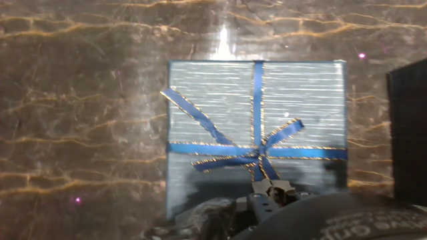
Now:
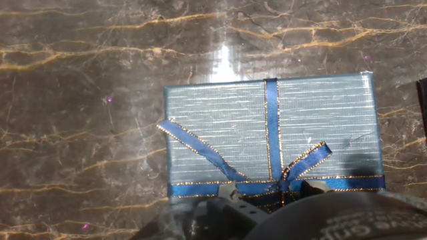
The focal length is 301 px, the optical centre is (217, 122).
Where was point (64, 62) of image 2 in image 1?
[83, 32]
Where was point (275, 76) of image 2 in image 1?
[264, 58]
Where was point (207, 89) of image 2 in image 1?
[205, 65]
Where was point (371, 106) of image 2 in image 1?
[341, 90]
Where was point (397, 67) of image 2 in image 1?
[371, 59]
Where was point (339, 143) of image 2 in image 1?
[311, 119]
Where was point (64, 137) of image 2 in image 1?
[80, 98]
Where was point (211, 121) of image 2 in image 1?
[206, 92]
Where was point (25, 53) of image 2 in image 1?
[49, 22]
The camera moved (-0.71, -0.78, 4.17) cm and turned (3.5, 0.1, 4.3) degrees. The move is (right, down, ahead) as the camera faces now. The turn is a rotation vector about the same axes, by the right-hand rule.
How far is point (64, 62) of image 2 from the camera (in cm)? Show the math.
Same point in image 1: (83, 32)
Lens distortion: small
Corrected for the turn = (83, 32) rotated by (-3.5, -0.1, -4.3) degrees = (79, 62)
Parallax in x = 79 - 64 = 15 px
Pixels from centre = 79 - 217 = -138 px
Depth = (focal length × move right - pixels from centre × move ahead) / parallax = (301 × (-0.71) - (-138) × 4.17) / 15 = (-213.71 - (-575.46)) / 15 = 361.75 / 15 = 24.1 cm
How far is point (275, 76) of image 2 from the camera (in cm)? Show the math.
Same point in image 1: (264, 58)
Lens distortion: small
Corrected for the turn = (264, 58) rotated by (-3.5, -0.1, -4.3) degrees = (259, 74)
Parallax in x = 259 - 275 = -16 px
Pixels from centre = 259 - 217 = 42 px
Depth = (focal length × move right - pixels from centre × move ahead) / parallax = (301 × (-0.71) - 42 × 4.17) / (-16) = (-213.71 - 175.14) / (-16) = -388.85 / (-16) = 24.3 cm
